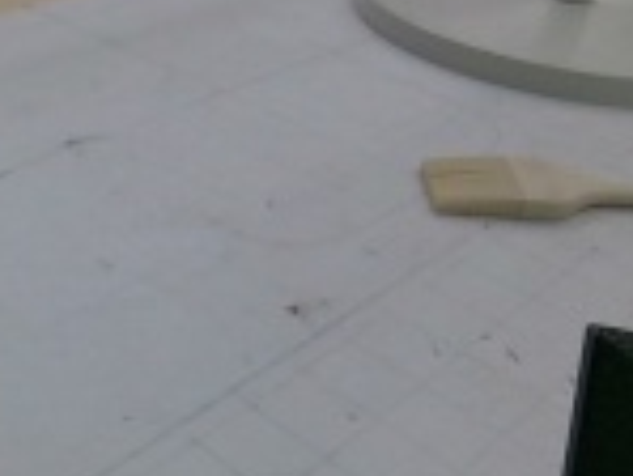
Input: depth of the spot at pixel (550,337)
Measure in mm.
Output: 271
Input: Length of the straight line joining the spot at pixel (324,155) and the spot at pixel (197,146)? Measure in mm.
Output: 46
Input: How far does the camera sit from the spot at pixel (358,70)? Measure in mm.
Output: 421
Input: Compute the depth of the spot at pixel (324,155) in camera coordinates. Measure in mm.
Output: 346
